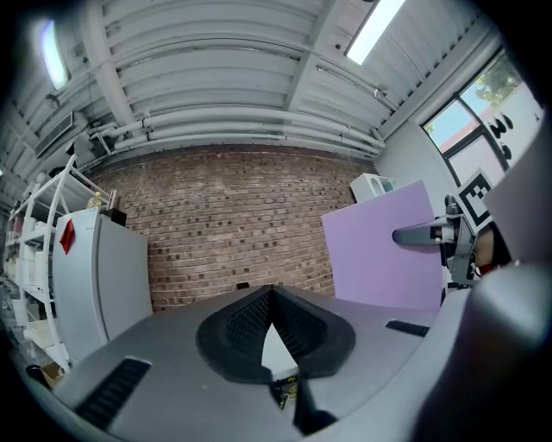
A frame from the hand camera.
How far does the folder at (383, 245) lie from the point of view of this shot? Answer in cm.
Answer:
20.6 cm
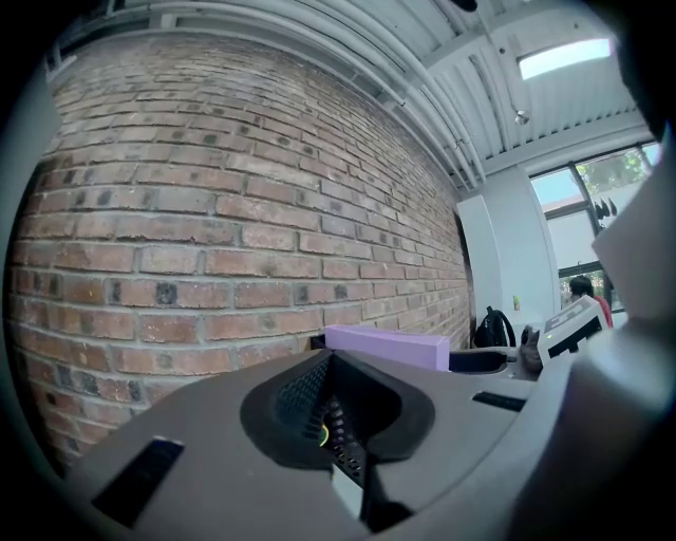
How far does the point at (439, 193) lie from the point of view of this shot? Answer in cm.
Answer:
118.1 cm
